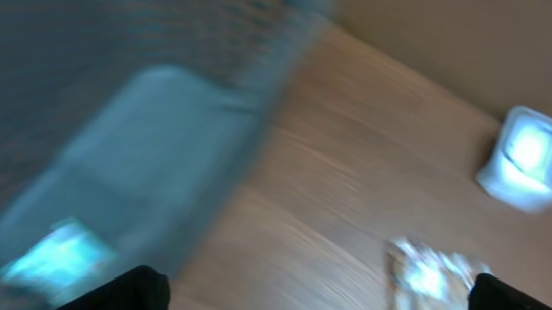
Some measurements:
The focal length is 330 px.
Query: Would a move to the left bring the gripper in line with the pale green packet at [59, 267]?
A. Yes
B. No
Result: A
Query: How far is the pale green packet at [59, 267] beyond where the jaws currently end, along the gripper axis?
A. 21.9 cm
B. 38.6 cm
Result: A
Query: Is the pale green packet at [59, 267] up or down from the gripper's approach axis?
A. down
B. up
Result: A
